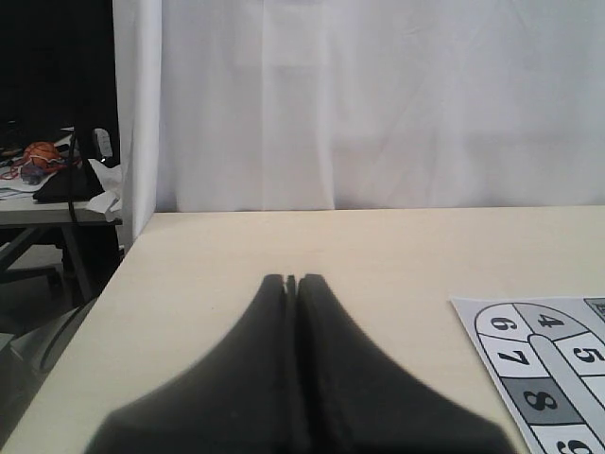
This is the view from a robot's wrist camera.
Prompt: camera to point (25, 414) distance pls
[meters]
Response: Roughly 0.376 meters.

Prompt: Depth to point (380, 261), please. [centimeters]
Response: Roughly 56.8 centimeters.

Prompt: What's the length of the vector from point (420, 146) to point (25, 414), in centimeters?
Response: Roughly 55.0 centimeters.

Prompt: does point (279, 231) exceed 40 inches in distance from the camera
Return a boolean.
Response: False

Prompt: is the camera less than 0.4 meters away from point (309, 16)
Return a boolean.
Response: False

